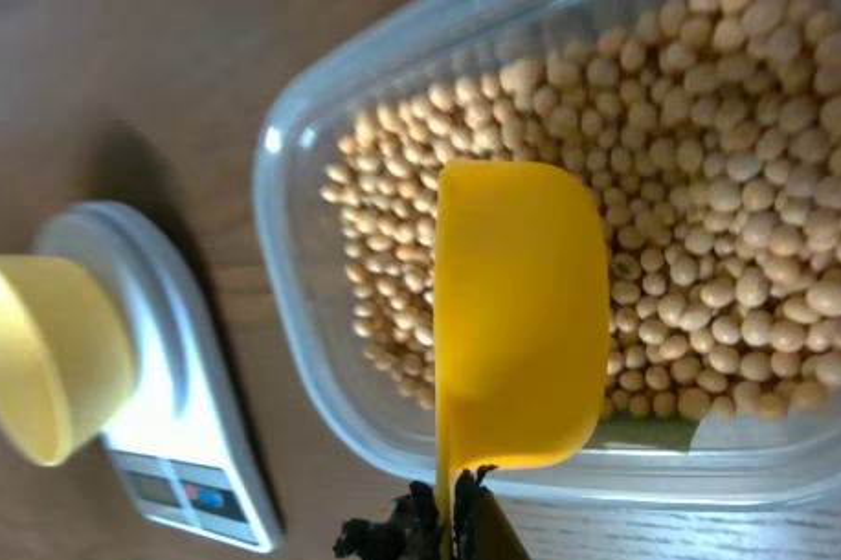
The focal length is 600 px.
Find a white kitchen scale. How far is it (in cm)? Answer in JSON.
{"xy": [175, 432], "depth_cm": 35.5}
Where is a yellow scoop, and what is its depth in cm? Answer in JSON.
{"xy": [522, 311], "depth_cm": 10.8}
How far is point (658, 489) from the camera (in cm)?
13.1
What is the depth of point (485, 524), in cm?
7.9
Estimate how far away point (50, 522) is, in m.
0.625
